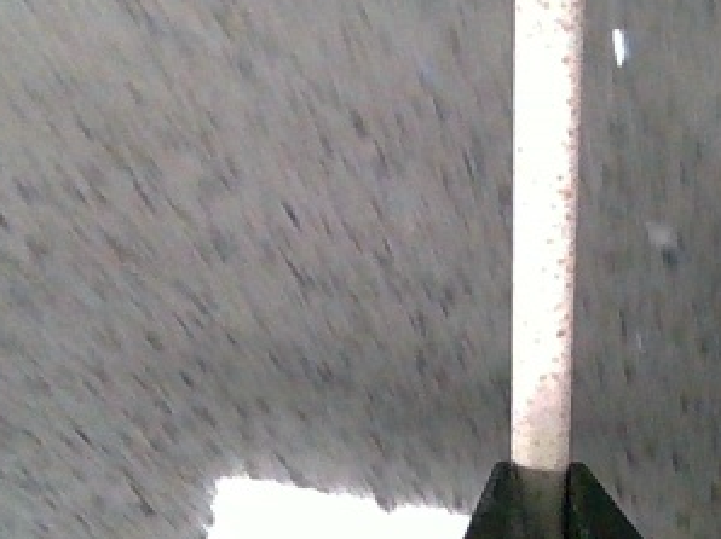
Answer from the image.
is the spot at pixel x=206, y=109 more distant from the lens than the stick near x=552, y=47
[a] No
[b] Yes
b
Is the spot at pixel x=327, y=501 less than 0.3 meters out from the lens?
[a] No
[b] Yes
b
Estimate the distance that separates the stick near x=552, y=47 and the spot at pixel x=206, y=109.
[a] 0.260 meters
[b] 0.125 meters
b
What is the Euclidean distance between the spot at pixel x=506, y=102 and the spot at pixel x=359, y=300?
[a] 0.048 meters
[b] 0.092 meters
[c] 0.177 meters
a
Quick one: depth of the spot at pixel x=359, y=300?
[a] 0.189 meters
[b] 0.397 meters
a
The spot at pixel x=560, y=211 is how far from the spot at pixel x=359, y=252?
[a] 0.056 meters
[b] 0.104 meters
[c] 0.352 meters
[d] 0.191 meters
b
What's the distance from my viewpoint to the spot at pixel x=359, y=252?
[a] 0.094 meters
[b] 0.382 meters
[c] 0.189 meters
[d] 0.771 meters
c
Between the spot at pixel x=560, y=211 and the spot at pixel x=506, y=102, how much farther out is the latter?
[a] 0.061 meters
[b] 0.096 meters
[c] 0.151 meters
b
